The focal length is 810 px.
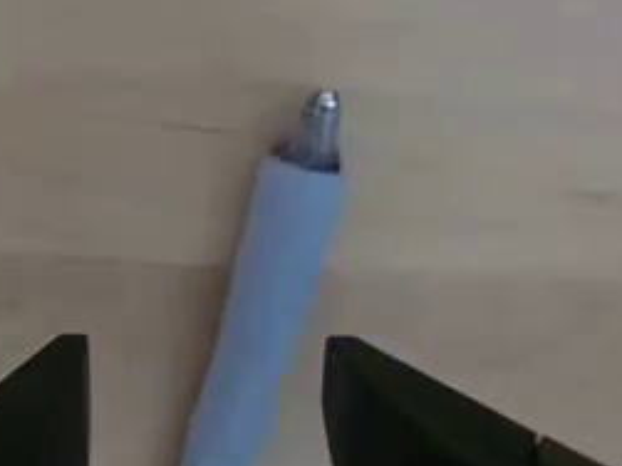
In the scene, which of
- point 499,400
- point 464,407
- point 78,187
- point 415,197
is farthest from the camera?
point 499,400

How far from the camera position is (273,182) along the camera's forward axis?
0.408ft

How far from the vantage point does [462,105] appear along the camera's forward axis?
137 millimetres

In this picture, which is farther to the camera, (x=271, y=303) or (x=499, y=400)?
(x=499, y=400)

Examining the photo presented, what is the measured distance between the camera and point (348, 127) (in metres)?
0.131

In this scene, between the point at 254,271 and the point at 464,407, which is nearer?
the point at 464,407

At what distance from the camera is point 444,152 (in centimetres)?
13.9

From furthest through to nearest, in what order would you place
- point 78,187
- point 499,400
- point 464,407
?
point 499,400 → point 78,187 → point 464,407

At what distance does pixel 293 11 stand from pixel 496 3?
32 mm

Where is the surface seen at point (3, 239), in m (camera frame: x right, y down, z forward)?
(-0.048, 0.001, 0.119)

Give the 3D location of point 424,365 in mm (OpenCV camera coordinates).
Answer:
(19, 24, 153)

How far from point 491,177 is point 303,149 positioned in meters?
0.035

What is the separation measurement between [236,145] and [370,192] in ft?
0.081

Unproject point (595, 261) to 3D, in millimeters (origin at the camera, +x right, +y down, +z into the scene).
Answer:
(49, 5, 156)

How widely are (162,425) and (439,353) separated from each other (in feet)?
0.169

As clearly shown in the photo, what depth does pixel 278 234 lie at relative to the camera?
12.6 centimetres

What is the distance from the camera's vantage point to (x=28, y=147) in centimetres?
11.5

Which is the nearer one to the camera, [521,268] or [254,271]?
[254,271]

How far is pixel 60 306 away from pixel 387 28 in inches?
2.65

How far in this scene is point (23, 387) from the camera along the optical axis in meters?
0.081

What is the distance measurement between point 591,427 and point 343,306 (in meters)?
0.060

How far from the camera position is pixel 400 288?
0.477 ft

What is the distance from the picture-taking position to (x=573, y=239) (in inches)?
6.03
